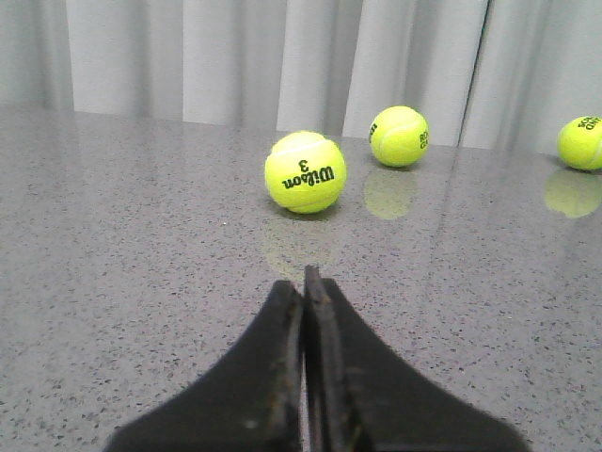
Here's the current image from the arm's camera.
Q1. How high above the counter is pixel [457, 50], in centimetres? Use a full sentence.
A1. Measured up from the counter, pixel [457, 50] is at 12.9 cm.

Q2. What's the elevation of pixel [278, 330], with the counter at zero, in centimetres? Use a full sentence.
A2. Measured up from the counter, pixel [278, 330] is at 10.6 cm.

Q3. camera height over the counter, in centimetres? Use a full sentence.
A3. The camera is 16.5 cm above the counter.

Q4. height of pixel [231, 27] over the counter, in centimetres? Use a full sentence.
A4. Relative to the counter, the height of pixel [231, 27] is 14.2 cm.

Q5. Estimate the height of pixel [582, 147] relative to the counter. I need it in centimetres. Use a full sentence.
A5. Relative to the counter, the height of pixel [582, 147] is 3.2 cm.

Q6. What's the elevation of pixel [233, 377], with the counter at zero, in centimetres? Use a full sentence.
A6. Measured up from the counter, pixel [233, 377] is at 11.1 cm.

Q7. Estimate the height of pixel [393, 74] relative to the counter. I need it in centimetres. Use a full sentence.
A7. Relative to the counter, the height of pixel [393, 74] is 9.4 cm.

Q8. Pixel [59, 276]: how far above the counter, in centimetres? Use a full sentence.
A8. Relative to the counter, the height of pixel [59, 276] is 0.0 cm.

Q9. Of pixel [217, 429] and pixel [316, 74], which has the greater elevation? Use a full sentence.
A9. The one that's higher is pixel [217, 429].

